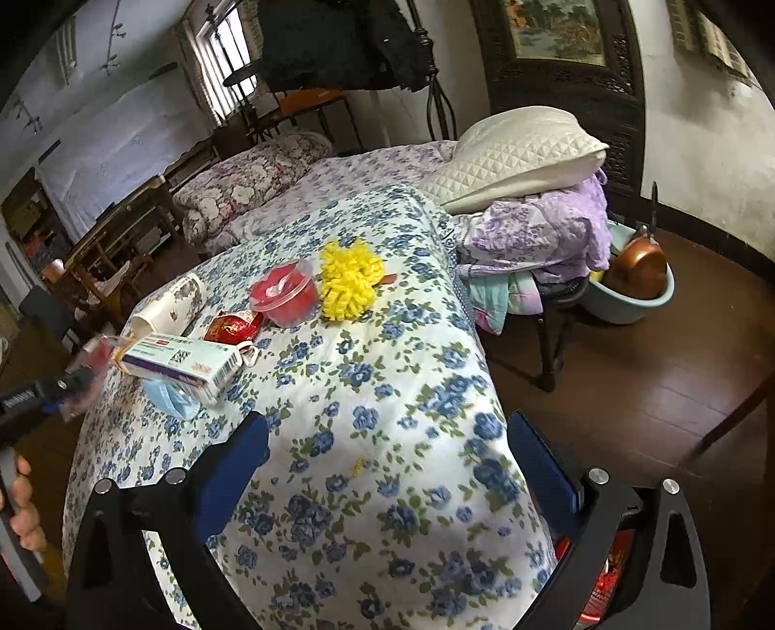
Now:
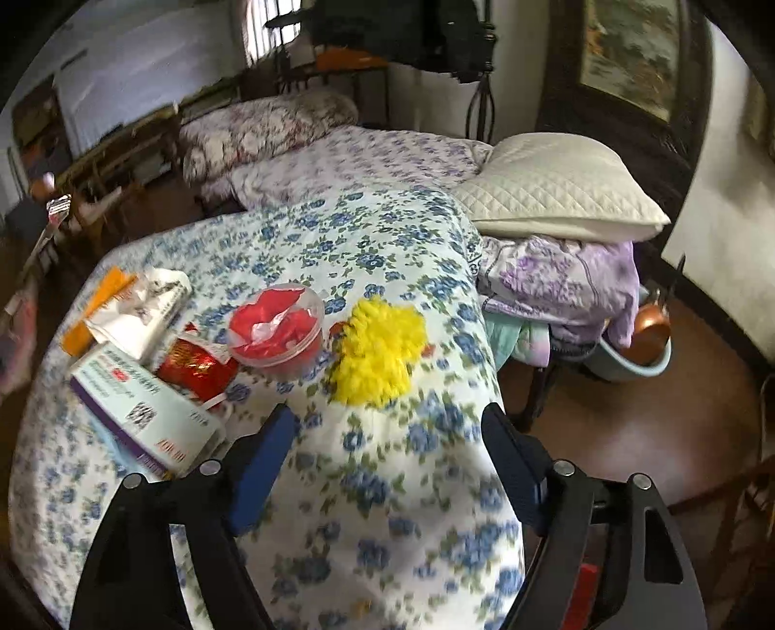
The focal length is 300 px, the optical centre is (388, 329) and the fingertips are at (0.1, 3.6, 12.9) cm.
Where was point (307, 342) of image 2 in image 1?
[303, 285]
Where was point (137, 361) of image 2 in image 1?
[176, 335]
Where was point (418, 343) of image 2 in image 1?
[370, 263]
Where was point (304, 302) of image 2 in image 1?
[299, 267]
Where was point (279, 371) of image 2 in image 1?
[290, 320]
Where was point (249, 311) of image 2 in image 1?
[263, 284]
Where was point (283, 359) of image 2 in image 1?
[287, 299]
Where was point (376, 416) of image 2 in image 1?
[360, 326]
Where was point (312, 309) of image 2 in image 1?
[305, 271]
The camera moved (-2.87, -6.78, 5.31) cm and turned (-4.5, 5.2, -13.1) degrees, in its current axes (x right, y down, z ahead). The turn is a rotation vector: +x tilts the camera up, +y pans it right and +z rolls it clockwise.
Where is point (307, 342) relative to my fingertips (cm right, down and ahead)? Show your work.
Match in image 1: (303, 285)
Lens distortion: small
Without the rotation = (303, 285) rotated by (4.5, -5.2, 13.1) degrees = (287, 237)
Disparity in y = 237 − 342 = -105 px
Pixels from centre = 237 − 329 = -92 px
Depth = (focal length × move down − pixels from centre × move ahead) ÷ disparity = (300 × (-6.78) − (-92) × 5.31) ÷ (-105) = (-2034 − (-488.52)) ÷ (-105) = -1545.48 ÷ (-105) = 14.7 cm
Right of the camera = (x − centre x) × depth ÷ focal length = (307 − 388) × 14.7 ÷ 300 = -4.0 cm
Down from the camera = (y − centre y) × depth ÷ focal length = (342 − 329) × 14.7 ÷ 300 = 0.6 cm
From the fingertips = (right, down, depth) − fingertips = (-4.0, 0.6, 14.7) − (0.1, 3.6, 12.9) = (-4.1, -3.0, 1.8) cm
Between the fingers? no
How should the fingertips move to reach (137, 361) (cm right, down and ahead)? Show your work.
Match in image 1: (176, 335)
Lens distortion: too large to triangulate
Depth ≈ 14.1 cm
Right of the camera ≈ -16.1 cm
Down from the camera ≈ 2.0 cm
From the fingertips = (right, down, depth) − fingertips = (-16.1, 2.0, 14.1) − (0.1, 3.6, 12.9) = (-16.2, -1.6, 1.2) cm
Between the fingers? no
